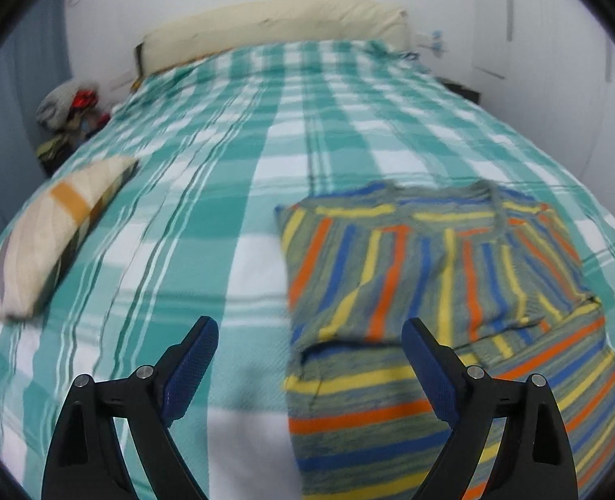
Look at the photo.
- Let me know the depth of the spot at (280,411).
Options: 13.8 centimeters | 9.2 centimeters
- 13.8 centimeters
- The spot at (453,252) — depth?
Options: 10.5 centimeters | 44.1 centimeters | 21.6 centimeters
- 21.6 centimeters
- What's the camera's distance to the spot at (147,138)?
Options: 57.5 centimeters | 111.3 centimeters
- 57.5 centimeters
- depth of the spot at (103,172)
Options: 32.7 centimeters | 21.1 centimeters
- 32.7 centimeters
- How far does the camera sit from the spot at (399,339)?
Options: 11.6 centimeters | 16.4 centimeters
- 16.4 centimeters
